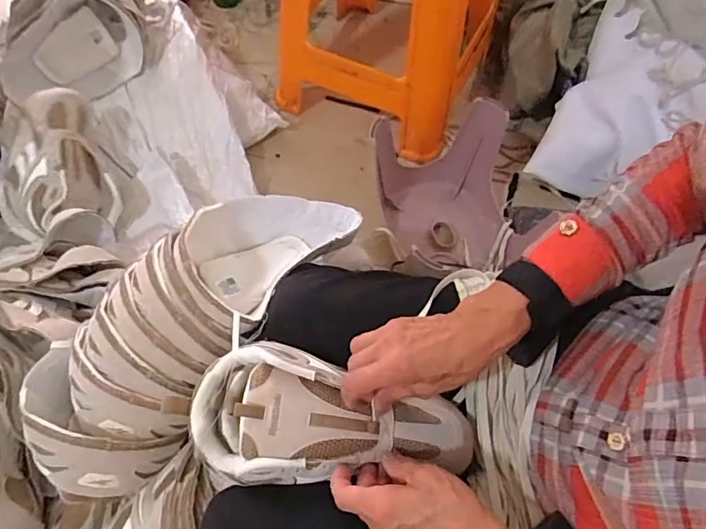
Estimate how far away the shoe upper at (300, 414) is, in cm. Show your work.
Opposite edges: (190, 438), (469, 422)
Real size ≈ 24.9 cm
Size in the image = √((469 - 190)² + (438 - 422)²) = 279 px
Focal length ≈ 510 px
Distance = focal length × real size / size in the image = 510 × 24.9 / 279 = 45.5 cm
